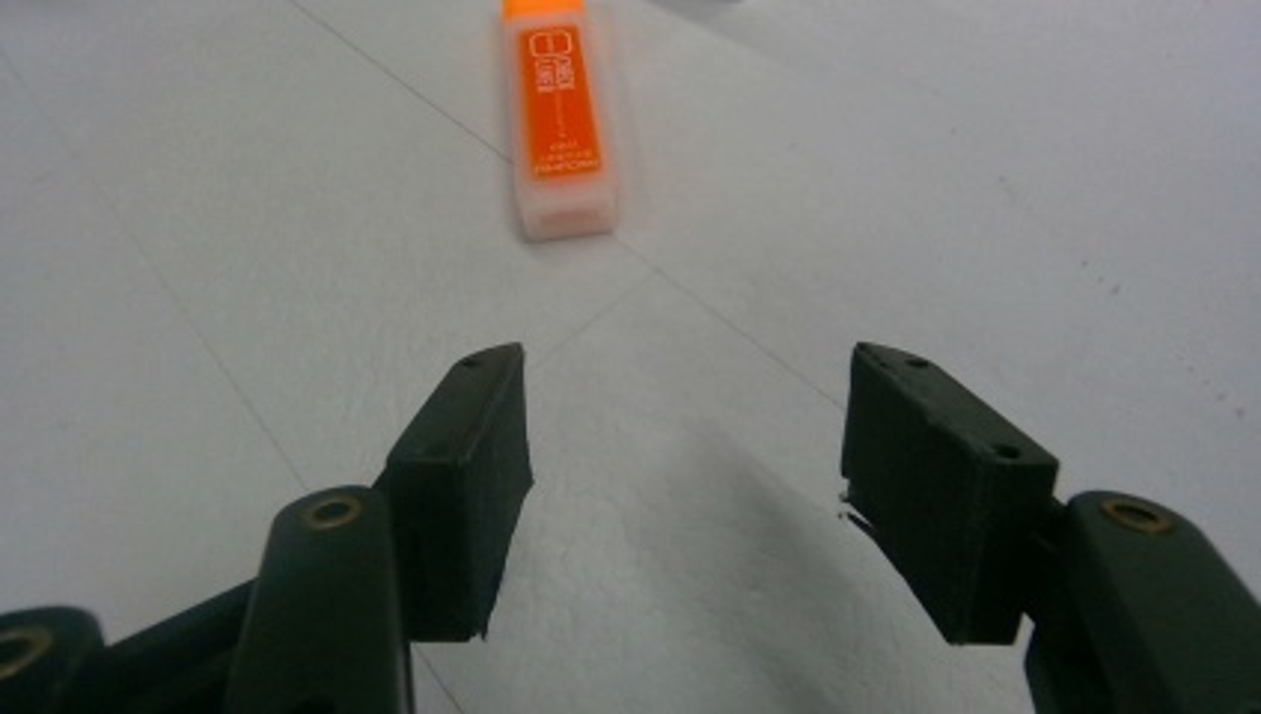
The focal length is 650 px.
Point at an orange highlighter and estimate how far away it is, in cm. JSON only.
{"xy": [563, 159], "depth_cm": 16.4}
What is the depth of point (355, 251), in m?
0.172
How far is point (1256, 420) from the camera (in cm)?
13.3
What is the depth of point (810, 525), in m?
0.125
